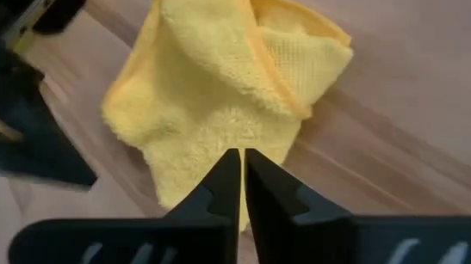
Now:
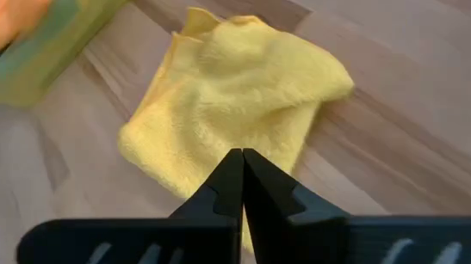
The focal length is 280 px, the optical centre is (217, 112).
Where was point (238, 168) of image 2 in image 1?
on the gripper
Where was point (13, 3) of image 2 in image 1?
out of view
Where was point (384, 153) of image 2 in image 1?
[342, 151]
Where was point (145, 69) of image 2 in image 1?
[88, 70]
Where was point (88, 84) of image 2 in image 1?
hidden
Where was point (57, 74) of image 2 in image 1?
hidden
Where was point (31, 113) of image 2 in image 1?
out of view
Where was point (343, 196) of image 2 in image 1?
hidden
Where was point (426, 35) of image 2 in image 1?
out of view
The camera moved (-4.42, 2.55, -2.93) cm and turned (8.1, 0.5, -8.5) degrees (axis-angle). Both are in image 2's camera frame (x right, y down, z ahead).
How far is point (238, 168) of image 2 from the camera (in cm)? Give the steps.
In image 1: it moves with the camera, so can't triangulate
Depth by eye ≈ 8.5 cm
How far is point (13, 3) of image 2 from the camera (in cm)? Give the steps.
In image 1: out of view, so can't triangulate
Depth by eye ≈ 29.0 cm
